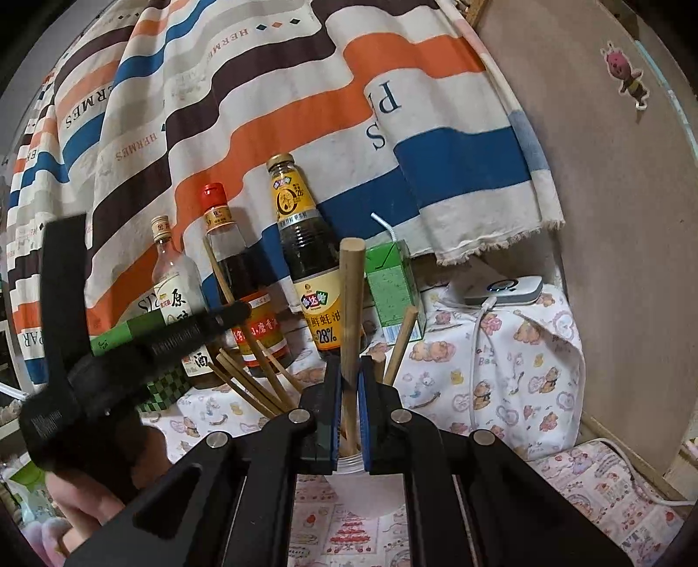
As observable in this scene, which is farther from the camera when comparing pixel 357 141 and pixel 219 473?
pixel 357 141

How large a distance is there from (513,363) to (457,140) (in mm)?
242

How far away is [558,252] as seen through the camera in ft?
0.79

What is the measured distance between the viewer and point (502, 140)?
8.49 inches

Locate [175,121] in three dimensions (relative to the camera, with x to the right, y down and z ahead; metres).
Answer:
(-0.274, -0.273, 0.289)

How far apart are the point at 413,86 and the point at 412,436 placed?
0.27m

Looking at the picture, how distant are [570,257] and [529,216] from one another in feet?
0.22

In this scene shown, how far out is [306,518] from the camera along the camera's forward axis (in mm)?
220

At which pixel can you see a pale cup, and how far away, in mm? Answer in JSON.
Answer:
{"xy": [349, 467], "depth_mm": 187}

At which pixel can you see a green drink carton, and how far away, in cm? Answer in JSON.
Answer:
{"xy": [392, 287], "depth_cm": 27.4}

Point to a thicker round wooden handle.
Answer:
[351, 305]

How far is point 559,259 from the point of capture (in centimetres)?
24.4

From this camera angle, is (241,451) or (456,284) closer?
(241,451)

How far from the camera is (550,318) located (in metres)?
0.23

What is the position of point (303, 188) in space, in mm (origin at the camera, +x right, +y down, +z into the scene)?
(-51, -119, 283)

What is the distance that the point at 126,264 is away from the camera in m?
0.34

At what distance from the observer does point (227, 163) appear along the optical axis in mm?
325

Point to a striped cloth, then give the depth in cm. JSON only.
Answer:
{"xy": [261, 109], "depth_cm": 27.3}

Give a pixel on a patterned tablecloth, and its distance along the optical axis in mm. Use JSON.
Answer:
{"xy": [501, 384], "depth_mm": 256}

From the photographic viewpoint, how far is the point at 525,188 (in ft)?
0.72

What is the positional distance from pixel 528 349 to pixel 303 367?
270 mm
